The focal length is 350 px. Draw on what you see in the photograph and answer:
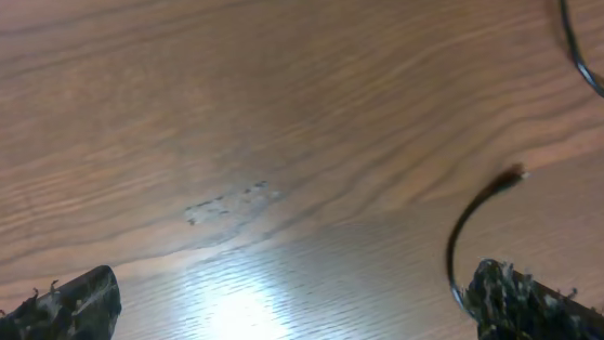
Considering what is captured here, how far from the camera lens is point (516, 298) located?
3.14 inches

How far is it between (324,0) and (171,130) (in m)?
0.162

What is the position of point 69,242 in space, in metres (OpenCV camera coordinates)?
(-0.203, 0.063, 0.296)

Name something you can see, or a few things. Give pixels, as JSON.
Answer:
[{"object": "thin black cable", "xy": [461, 224]}]

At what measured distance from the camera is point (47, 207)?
29.1cm

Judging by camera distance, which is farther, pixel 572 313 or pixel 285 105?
pixel 285 105

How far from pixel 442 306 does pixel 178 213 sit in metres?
0.248

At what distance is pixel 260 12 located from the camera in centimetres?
27.9

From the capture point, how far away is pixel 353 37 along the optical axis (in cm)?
28.5

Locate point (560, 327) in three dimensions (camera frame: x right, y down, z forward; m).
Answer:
(0.049, 0.030, 0.068)

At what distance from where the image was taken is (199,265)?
0.304 m

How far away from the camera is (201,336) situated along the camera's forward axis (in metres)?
0.312

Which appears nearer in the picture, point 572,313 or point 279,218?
point 572,313

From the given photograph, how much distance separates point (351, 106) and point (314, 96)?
0.103ft

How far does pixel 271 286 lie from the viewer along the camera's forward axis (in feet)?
1.012

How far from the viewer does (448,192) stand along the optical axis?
0.999 feet

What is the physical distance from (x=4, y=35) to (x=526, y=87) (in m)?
0.427

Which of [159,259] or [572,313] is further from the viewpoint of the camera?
[159,259]
